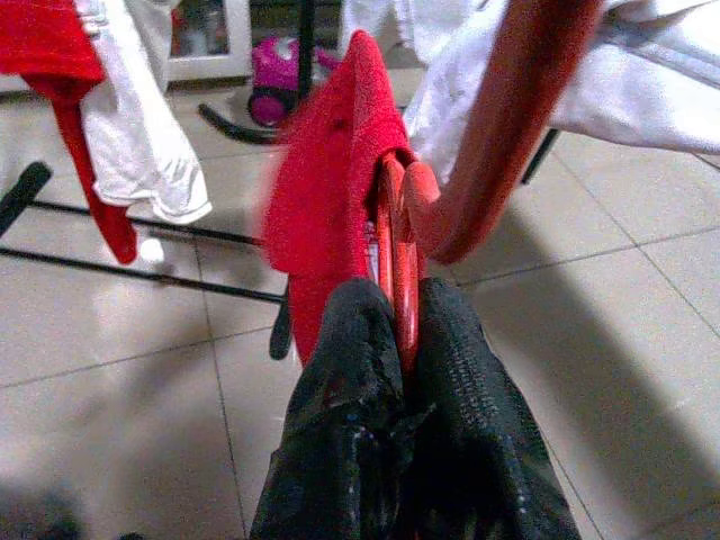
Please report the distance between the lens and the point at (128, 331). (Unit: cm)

83.6 cm.

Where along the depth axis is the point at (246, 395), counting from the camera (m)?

0.791 m.

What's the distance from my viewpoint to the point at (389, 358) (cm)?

6.5 cm.

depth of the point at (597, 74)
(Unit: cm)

28.0 cm.

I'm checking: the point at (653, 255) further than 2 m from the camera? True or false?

False.

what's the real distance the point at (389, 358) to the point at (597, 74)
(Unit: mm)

289 mm.

